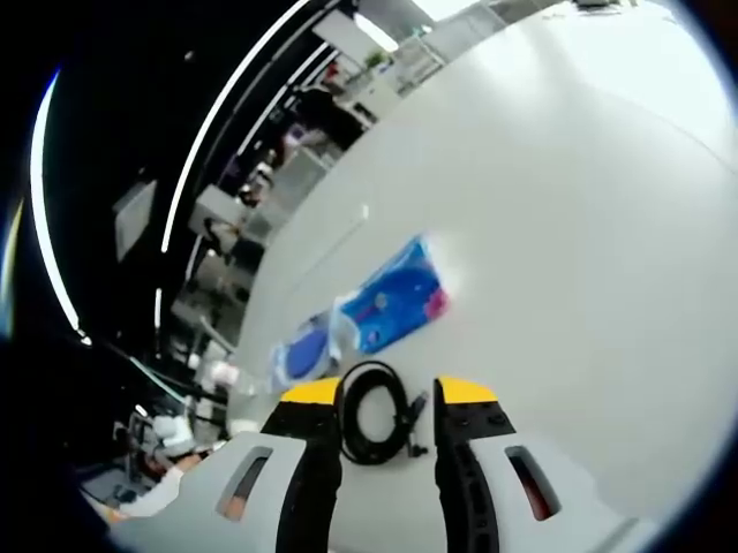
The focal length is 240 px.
Query: i need the depth for the surface at (x=285, y=154)
Tell me briefly.
Result: Somewhere near 2514 mm.
Query: From where this photo was taken, how far away is the packet at (x=375, y=313)? Tell me briefly.
Result: Maybe 284 mm.
Query: So how far away from us is the surface at (x=445, y=154) in this picture? Tell me briefly.
Result: Roughly 366 mm.
Query: I'd like the distance from the camera to the surface at (x=285, y=82). Tell me briefly.
Result: Roughly 3608 mm from the viewpoint.
Query: What is the direct line distance between the packet at (x=375, y=313) and the surface at (x=445, y=154)? Tell me briefly.
Result: Approximately 280 mm.
Query: So how far away from us is the surface at (x=552, y=93) in this picture? Tell me briefly.
Result: Close to 234 mm.
Query: Estimate the distance between the camera and the surface at (x=300, y=398). Tell me briefly.
Result: 79 mm or so.
